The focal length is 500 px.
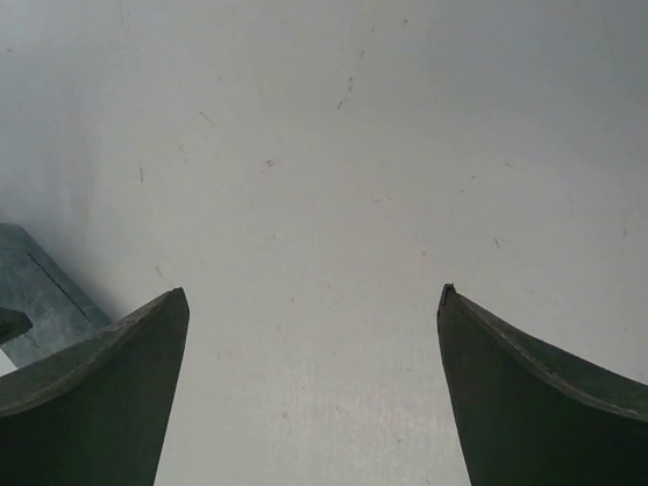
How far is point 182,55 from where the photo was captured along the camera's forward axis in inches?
13.39

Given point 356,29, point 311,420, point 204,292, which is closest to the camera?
point 356,29

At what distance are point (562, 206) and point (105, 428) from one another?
0.235m

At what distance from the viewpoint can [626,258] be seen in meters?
0.245

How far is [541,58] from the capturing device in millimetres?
255

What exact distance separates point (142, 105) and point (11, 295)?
0.172 metres

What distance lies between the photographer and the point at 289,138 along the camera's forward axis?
0.312 m

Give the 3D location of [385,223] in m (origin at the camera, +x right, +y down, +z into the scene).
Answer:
(0.035, -0.011, 0.290)

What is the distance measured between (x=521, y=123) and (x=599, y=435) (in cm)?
22.2

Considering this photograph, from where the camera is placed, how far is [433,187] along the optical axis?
0.915ft

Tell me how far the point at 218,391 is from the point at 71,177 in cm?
20.1

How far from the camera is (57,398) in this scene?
0.074 metres

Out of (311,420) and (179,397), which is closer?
(311,420)

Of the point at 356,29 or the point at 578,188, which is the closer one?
the point at 578,188

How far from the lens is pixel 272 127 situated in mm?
316

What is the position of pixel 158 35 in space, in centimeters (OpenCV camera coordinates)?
(-11.5, -14.5, 34.7)

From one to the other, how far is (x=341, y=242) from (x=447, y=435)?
0.410 ft

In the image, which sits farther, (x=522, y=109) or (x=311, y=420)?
(x=311, y=420)

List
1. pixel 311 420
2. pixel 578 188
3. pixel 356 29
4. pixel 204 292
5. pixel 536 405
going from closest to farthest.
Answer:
1. pixel 536 405
2. pixel 578 188
3. pixel 356 29
4. pixel 311 420
5. pixel 204 292

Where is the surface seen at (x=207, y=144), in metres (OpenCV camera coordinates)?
(-0.078, -0.066, 0.335)

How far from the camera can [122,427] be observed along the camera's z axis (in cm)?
9.8

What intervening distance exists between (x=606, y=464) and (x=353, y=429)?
0.253 meters

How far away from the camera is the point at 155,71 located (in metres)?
0.349
